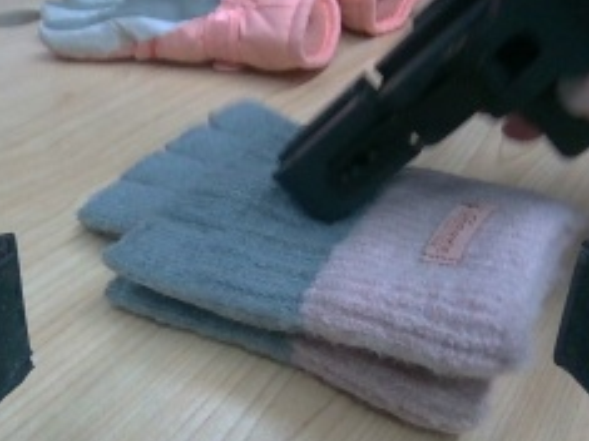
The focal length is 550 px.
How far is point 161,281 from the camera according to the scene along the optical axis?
16.0cm

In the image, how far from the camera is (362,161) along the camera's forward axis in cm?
16.1

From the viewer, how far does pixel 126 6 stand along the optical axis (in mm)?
342

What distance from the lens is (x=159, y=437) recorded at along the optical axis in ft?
0.451

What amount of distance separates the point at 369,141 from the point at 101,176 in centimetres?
13.5

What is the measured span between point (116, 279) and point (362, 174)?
0.284 ft

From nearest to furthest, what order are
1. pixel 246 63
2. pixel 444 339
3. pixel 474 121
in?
pixel 444 339 → pixel 474 121 → pixel 246 63

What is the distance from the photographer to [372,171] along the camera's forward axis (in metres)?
0.161

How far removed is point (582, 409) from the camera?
0.152m

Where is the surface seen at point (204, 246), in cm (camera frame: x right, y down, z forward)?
(-2.8, 0.8, 16.7)

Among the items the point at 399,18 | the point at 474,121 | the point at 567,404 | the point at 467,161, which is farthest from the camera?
the point at 399,18

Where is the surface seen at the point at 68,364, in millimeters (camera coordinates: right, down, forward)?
(-67, 43, 154)

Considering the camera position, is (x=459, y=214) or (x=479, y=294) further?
(x=459, y=214)

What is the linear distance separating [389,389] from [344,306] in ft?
0.081

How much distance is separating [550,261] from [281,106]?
0.610 ft

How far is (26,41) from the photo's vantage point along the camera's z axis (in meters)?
0.383

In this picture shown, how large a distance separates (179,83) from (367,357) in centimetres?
22.9

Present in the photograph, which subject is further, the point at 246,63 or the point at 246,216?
the point at 246,63

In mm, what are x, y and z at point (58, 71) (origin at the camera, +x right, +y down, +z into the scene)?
(-151, -96, 337)

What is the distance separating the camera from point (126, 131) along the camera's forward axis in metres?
0.273

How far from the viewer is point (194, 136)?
226mm

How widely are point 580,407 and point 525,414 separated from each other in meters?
0.016

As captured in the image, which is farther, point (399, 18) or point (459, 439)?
point (399, 18)
